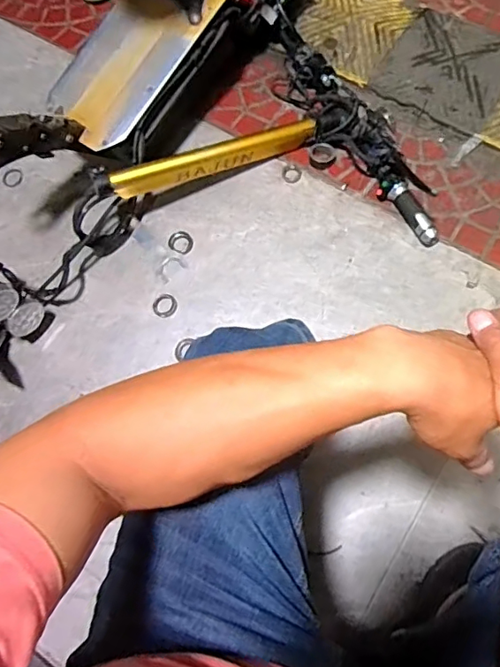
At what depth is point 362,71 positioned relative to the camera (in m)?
1.09

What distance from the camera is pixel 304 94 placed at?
109.4 centimetres

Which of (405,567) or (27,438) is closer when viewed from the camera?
(27,438)

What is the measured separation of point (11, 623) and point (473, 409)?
0.31 metres

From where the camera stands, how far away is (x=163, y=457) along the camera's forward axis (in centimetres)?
35.5

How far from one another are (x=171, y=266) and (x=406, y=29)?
724 mm

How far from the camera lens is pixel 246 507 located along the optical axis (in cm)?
44.1

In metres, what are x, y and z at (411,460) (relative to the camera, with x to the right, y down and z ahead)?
(0.262, 0.205, 0.867)

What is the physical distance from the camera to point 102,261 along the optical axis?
1.02 metres

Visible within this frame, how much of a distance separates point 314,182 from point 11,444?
32.09 inches

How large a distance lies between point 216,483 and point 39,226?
893mm

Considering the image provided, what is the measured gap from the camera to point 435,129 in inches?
41.08

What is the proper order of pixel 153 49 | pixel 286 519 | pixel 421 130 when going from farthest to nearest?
pixel 421 130, pixel 153 49, pixel 286 519

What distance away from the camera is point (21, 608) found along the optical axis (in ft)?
0.94

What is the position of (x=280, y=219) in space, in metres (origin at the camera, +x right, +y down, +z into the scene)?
(0.059, -0.219, 1.014)

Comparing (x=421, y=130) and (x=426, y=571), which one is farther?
(x=421, y=130)

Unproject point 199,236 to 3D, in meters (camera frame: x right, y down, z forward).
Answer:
(-0.097, -0.187, 1.017)

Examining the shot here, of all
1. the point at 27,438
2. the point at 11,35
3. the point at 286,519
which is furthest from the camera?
the point at 11,35

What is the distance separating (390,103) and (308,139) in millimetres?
197

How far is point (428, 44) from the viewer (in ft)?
3.59

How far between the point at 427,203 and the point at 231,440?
0.78 meters

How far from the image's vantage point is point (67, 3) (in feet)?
4.11

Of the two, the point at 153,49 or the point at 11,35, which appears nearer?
the point at 153,49
